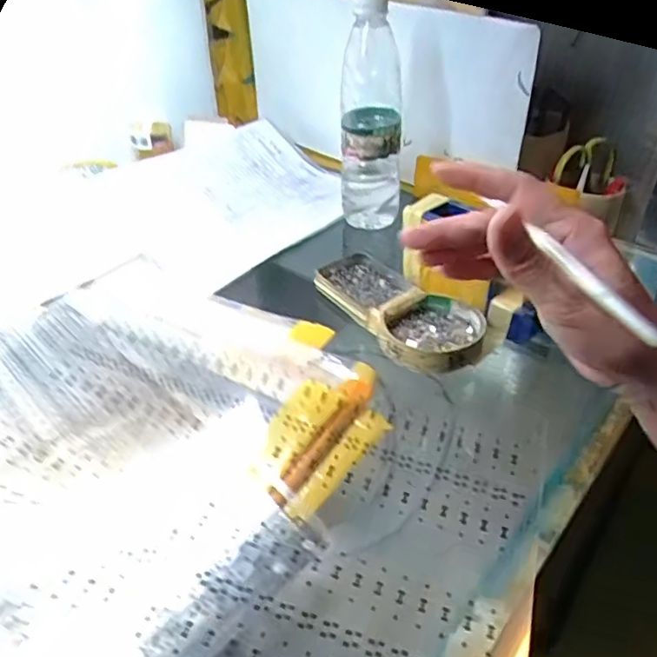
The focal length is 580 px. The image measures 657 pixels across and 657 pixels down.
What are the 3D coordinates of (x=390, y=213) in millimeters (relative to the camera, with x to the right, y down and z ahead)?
(74, -137, 695)

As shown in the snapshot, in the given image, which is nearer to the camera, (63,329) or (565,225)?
(565,225)

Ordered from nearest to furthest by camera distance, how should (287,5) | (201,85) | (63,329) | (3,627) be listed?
1. (3,627)
2. (63,329)
3. (287,5)
4. (201,85)

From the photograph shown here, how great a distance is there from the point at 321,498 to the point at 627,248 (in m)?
0.462

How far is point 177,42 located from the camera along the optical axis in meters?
0.796

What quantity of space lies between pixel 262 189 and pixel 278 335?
0.327m

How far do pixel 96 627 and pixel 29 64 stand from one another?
827 mm

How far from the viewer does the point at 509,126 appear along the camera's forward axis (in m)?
0.644

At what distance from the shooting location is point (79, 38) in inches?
32.32

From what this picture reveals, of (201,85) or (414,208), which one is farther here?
(201,85)

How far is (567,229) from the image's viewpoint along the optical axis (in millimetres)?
280

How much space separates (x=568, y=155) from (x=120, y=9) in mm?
616

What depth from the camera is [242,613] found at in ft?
0.884

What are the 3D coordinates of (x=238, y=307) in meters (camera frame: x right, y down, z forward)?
(-0.079, -0.019, 0.509)

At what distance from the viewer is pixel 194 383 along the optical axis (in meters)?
0.372

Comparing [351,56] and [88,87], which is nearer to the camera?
[351,56]

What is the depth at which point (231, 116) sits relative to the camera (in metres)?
0.893

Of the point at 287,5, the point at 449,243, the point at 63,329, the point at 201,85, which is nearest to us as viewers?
the point at 449,243

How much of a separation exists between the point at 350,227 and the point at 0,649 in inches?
20.35

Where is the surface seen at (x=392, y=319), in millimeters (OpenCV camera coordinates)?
(54, -8, 493)

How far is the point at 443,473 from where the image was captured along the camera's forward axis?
33.6 centimetres

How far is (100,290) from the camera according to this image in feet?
1.640

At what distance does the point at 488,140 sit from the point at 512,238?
0.510 meters
